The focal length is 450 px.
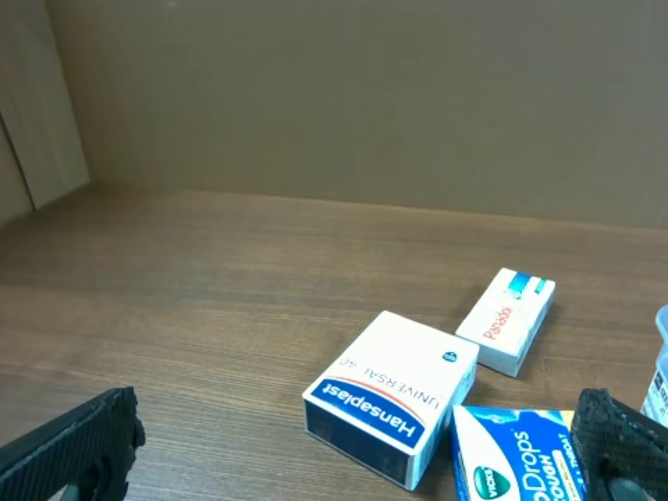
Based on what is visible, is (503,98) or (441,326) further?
(503,98)

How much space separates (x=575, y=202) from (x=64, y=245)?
0.622m

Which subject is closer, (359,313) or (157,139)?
(359,313)

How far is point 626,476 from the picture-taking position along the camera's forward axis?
0.074 m

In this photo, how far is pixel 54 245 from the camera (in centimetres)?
53.6

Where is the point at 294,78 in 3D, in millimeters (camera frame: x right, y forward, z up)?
(-49, 567, 214)

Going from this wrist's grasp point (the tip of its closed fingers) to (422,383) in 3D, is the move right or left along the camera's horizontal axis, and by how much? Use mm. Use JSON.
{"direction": "right", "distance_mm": 52}

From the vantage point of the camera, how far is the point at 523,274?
420 millimetres

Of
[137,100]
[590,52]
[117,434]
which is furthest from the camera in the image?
[137,100]

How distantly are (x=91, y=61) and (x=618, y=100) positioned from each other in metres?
0.664

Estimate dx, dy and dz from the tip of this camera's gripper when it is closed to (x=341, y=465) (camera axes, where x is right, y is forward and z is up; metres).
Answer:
(0.000, 0.182, -0.098)

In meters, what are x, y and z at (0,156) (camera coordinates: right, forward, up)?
(-0.404, 0.567, 0.114)

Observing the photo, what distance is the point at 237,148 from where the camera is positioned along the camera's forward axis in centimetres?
63.2

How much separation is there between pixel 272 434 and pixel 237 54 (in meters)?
0.461

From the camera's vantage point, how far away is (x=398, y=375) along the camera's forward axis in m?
0.292

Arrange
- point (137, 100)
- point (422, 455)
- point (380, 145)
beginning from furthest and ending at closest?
1. point (137, 100)
2. point (380, 145)
3. point (422, 455)

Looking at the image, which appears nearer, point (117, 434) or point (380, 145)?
point (117, 434)

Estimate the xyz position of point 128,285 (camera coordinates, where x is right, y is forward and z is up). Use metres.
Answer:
(-0.203, 0.460, -0.035)

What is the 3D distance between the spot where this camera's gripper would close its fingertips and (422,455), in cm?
18.3

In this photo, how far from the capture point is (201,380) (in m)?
0.343

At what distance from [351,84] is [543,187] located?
27.4cm

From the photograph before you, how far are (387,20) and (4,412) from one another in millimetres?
508

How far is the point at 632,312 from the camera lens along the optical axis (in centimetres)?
40.7

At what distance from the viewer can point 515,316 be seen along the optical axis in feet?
1.191

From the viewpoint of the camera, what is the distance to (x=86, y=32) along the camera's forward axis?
600 mm

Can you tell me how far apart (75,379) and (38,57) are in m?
0.462

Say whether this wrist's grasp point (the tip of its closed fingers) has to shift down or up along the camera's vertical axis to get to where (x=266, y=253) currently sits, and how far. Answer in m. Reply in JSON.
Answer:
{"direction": "up", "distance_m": 0.030}
